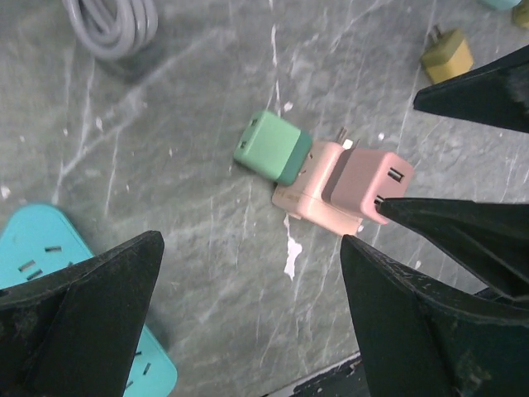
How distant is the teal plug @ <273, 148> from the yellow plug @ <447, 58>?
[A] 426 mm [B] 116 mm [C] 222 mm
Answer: C
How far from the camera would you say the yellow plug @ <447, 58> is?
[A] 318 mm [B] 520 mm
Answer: A
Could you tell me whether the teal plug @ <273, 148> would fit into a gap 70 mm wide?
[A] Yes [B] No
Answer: A
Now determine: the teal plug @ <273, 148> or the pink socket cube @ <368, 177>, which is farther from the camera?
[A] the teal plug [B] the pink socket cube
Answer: A
